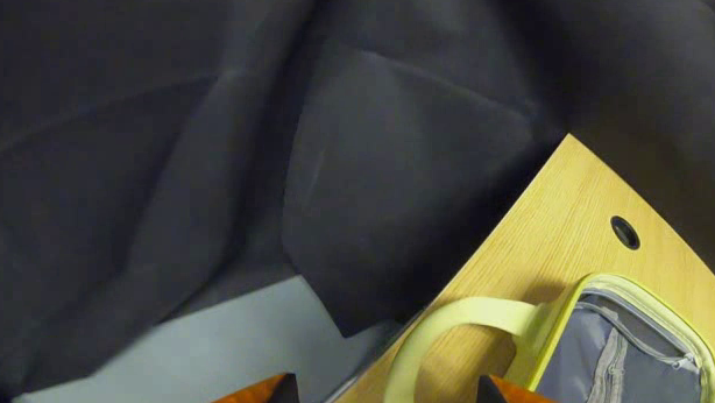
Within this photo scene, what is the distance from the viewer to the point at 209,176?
1.878 feet

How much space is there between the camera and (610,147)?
0.480 m

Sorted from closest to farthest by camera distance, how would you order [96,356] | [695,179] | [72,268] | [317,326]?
[695,179] < [72,268] < [96,356] < [317,326]

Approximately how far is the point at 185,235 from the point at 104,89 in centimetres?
36.8

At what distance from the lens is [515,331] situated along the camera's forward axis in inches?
8.72

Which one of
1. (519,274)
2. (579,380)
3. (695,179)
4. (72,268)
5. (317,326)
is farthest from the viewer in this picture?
(317,326)

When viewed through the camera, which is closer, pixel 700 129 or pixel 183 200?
pixel 700 129

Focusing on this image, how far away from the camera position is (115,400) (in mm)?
649

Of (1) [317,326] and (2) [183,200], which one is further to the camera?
(1) [317,326]

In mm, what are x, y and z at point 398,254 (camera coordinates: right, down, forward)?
(93, 135, 827)

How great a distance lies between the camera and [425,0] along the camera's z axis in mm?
473

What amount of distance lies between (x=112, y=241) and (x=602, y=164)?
818 millimetres

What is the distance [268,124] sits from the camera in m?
0.587

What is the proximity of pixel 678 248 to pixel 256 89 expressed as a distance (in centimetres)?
71.8

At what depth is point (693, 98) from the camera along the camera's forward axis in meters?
0.327

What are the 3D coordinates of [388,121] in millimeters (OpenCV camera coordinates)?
(51, -154, 618)

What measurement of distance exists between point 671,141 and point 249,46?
1.978 feet

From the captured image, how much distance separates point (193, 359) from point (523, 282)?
0.825 meters

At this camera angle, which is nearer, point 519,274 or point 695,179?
point 519,274

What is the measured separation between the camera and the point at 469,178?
0.664m

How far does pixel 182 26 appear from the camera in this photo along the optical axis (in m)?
0.347

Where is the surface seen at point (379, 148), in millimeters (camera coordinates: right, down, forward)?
(37, -107, 654)

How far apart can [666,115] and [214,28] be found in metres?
0.604
